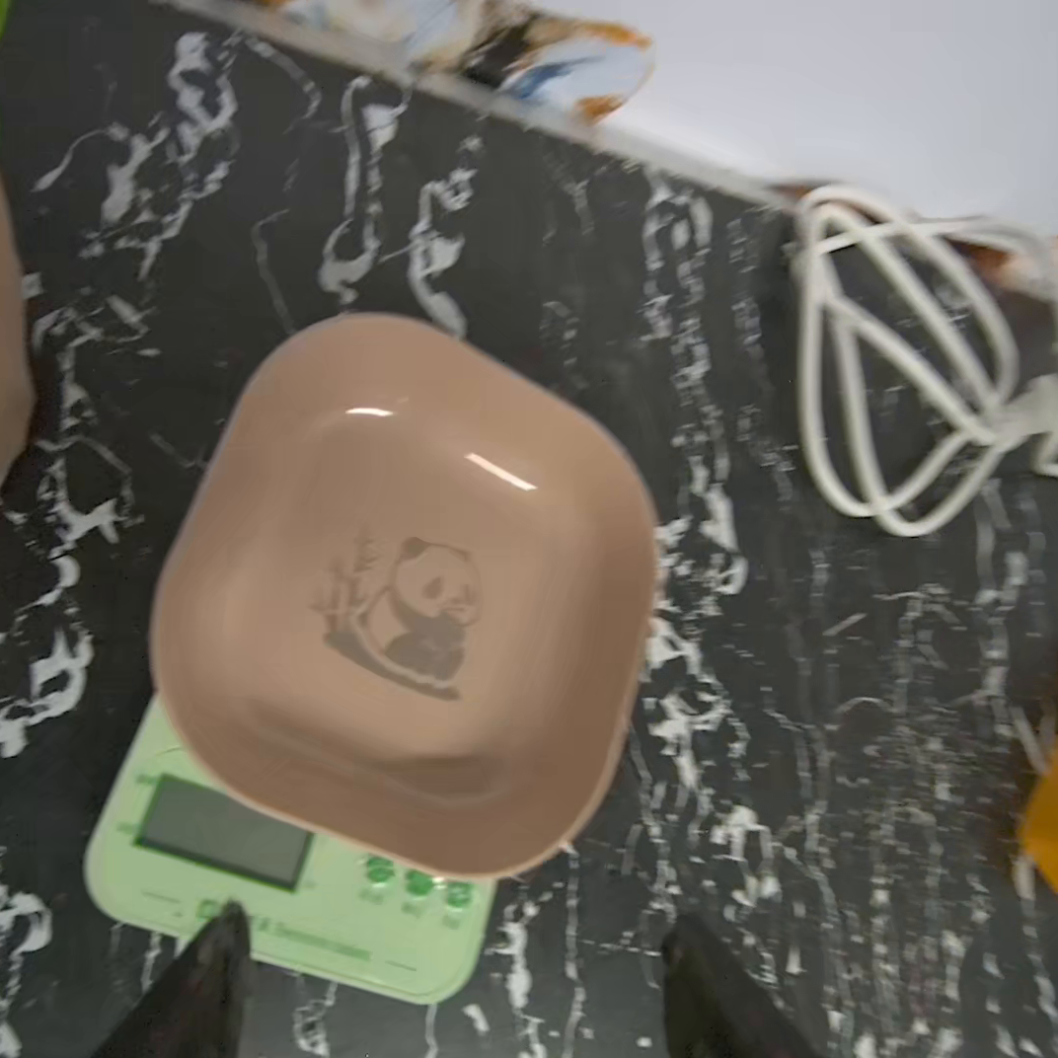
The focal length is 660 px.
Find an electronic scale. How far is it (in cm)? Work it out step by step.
Pixel: (351, 919)
Edge pixels: (109, 795), (461, 986)
Size in the image = √((461 − 109)² + (986 − 795)²) = 400 px
True size ≈ 13.0 cm
Distance = focal length × true size / size in the image = 660 × 13.0 / 400 = 21.4 cm
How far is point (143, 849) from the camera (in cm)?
20.3
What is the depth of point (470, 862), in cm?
18.9
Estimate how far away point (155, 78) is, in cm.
26.7
